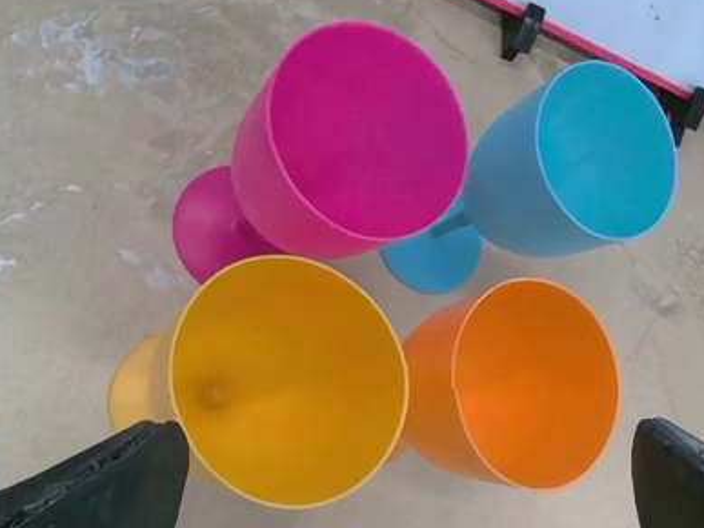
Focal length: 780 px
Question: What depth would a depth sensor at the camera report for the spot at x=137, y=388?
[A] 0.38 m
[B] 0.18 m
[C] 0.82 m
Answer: A

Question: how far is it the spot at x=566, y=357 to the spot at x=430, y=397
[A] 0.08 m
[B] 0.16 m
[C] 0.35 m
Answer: A

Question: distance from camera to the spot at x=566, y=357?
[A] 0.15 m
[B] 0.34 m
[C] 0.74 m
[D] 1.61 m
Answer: B

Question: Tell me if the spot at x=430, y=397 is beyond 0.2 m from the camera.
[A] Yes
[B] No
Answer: A

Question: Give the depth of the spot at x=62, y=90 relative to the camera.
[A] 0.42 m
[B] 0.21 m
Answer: A

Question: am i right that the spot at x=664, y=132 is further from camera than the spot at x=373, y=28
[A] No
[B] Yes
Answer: B

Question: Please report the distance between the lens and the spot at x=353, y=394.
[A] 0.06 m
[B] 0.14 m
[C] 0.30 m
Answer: C

